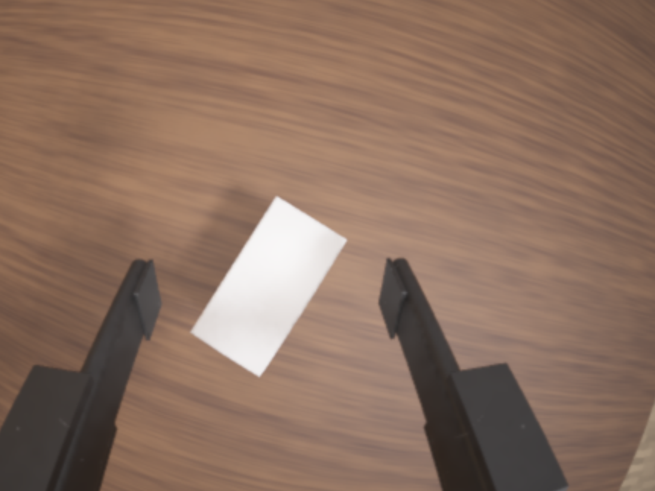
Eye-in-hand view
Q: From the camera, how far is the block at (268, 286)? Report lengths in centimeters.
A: The depth is 17.1 cm.
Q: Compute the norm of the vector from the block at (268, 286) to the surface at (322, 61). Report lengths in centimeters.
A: I'd say 15.5 cm.
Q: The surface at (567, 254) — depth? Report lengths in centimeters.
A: Its depth is about 25.1 cm.
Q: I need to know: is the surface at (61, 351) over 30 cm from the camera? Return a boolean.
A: False
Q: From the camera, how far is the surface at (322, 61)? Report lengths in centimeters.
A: It's about 23.7 cm away.
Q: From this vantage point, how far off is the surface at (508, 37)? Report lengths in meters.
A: 0.254 m or so.
